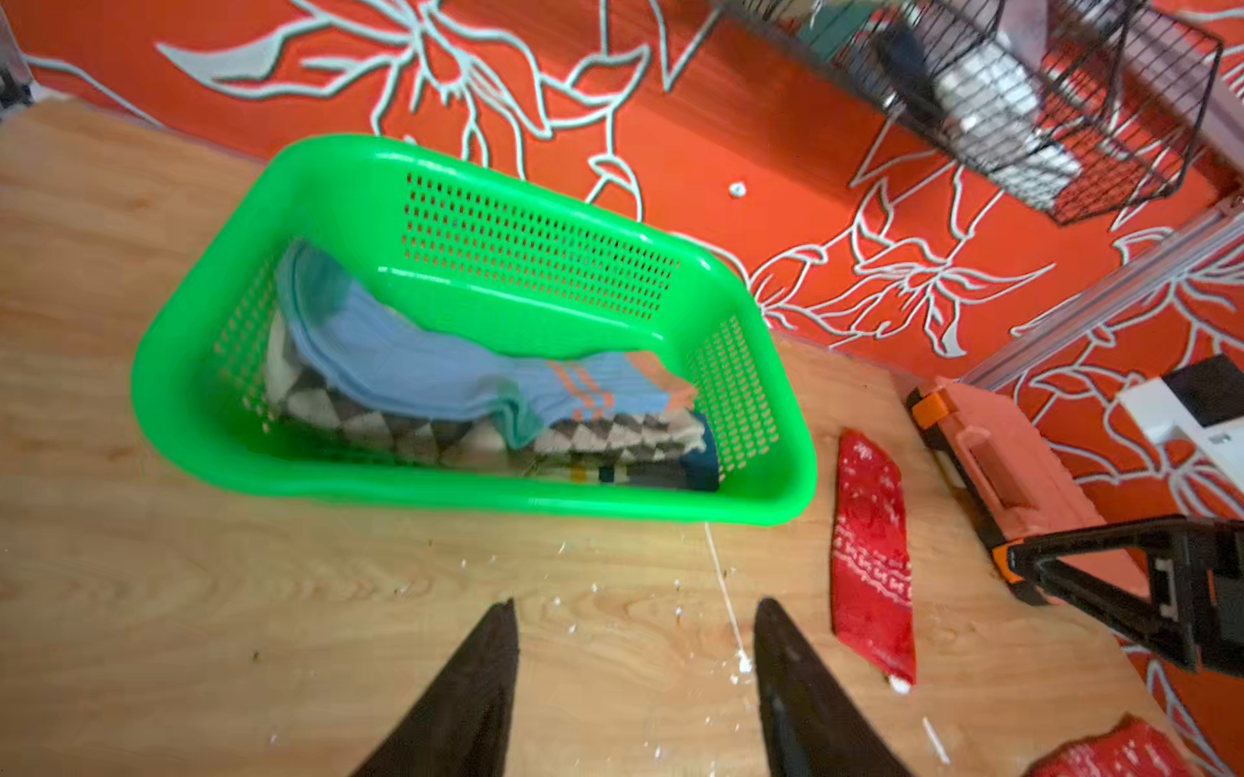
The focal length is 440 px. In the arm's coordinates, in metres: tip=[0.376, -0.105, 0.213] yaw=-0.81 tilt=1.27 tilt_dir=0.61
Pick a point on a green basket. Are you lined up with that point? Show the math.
Green basket: at (538, 241)
Where the gripper would land, going straight down: (472, 737)
Gap right in the image: about -0.031 m (as if seen from straight overhead; perspective puts the point's pixel right of the landing spot)
Gap up in the image: about 0.318 m
Image right, in the arm's axes = (cos(yaw), sin(yaw)) = (cos(-0.81), sin(-0.81)) = (0.689, -0.724)
Image up, in the arm's axes = (-sin(yaw), cos(yaw)) = (0.724, 0.689)
Move = gap right * image right + gap up * image up = -0.031 * (0.689, -0.724) + 0.318 * (0.724, 0.689) = (0.209, 0.242) m
Target = tip + move = (0.376, -0.105) + (0.209, 0.242) = (0.585, 0.137) m
Distance to move = sqrt(0.209^2 + 0.242^2) = 0.320 m
Lined up (within 0.02 m)? 0.320 >= 0.02, so no
